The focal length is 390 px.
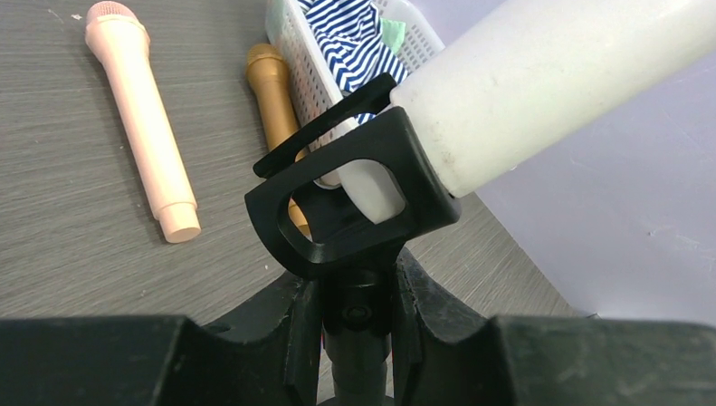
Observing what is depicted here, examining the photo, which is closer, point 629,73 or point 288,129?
point 629,73

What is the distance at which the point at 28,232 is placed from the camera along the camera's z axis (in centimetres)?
24.6

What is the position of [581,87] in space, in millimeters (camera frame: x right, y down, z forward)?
(43, -22, 75)

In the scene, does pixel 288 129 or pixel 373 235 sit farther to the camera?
pixel 288 129

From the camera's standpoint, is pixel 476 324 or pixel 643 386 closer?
pixel 643 386

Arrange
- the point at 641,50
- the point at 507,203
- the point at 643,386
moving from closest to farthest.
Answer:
the point at 643,386
the point at 641,50
the point at 507,203

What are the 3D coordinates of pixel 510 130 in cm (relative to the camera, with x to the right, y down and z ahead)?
(3.1, -1.5, 8.0)

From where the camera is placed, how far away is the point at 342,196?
0.319 ft

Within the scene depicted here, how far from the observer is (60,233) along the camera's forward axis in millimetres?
255

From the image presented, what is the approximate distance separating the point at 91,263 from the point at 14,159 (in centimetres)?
9.3

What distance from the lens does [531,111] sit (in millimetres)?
77

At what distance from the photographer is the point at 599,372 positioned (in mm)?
31

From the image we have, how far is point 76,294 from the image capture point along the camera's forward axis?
0.786ft

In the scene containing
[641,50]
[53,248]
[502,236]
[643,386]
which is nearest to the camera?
[643,386]

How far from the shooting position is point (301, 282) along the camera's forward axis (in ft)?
0.34

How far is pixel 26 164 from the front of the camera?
269 mm

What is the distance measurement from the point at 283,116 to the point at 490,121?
0.34 meters

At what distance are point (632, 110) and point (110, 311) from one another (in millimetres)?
574

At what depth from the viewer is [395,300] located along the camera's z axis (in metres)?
0.11

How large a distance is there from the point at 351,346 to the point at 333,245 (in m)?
0.04

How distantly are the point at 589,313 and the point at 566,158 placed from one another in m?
0.24

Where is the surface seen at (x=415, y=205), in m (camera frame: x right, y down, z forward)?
(0.012, 0.000, 0.084)
